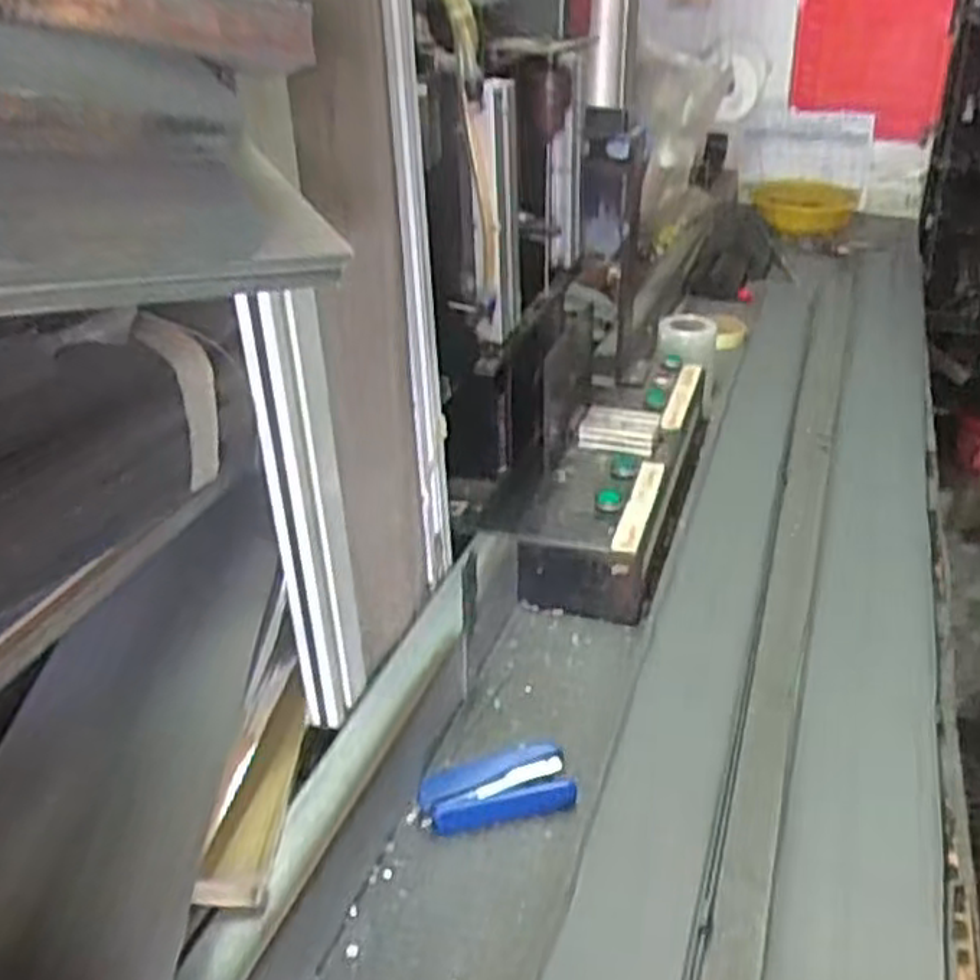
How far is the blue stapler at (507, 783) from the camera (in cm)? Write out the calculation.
Edge pixels: (418, 814), (575, 779)
Real size ~ 11.8 cm
Size in the image = sqrt((575 - 418)**2 + (814 - 779)**2) = 161 px
Focal length ~ 940 px
Depth = focal length * real size / size in the image = 940 * 11.8 / 161 = 68.9 cm
